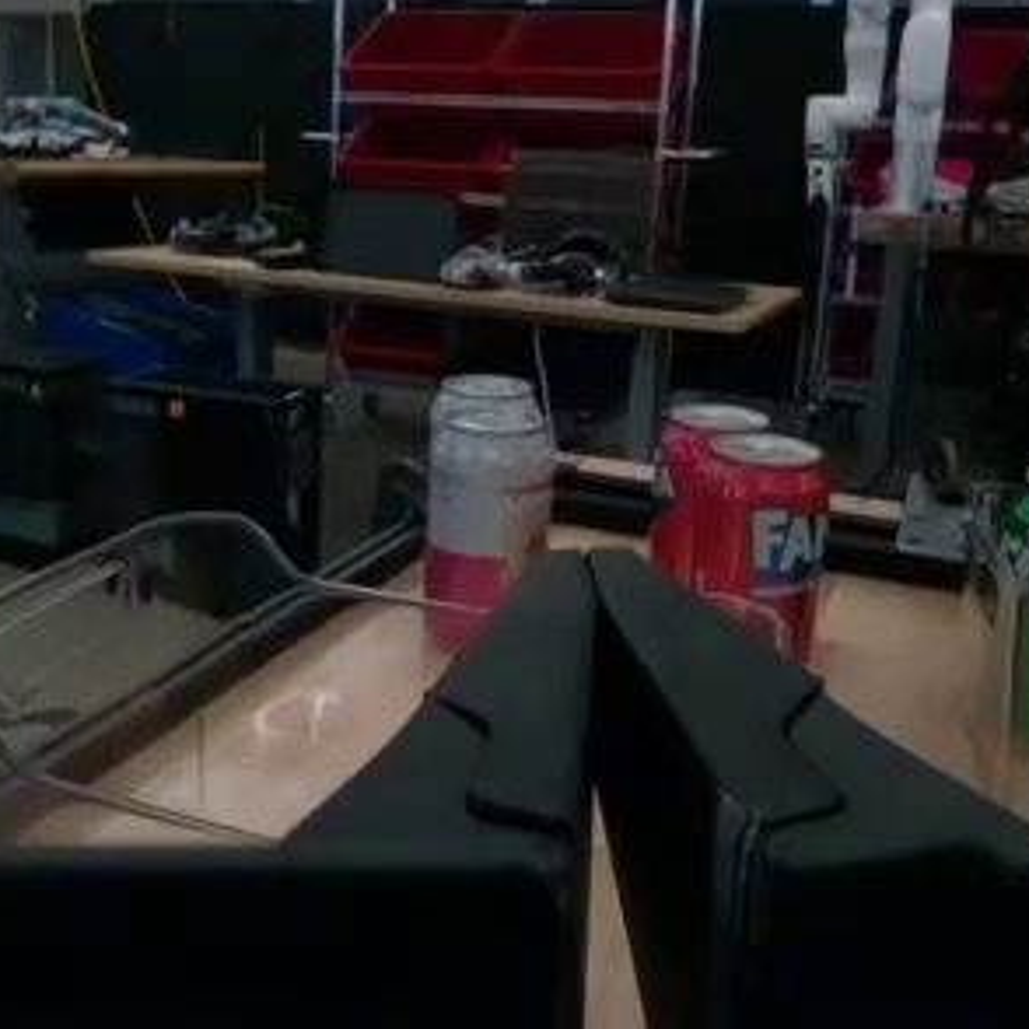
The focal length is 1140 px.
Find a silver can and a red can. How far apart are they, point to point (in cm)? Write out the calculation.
Silver can: at (491, 446), depth: about 56.7 cm
Red can: at (764, 484), depth: about 52.8 cm
Difference in the image plane: about 12.8 cm
Depth difference = 56.7 - 52.8 = 3.9 cm
Straight-line distance = sqrt(difference in the image plane^2 + depth difference^2) = sqrt(12.8^2 + 3.9^2) = 13.4 cm
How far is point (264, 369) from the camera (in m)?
3.470
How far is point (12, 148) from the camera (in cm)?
354.3
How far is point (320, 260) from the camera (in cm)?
293.7
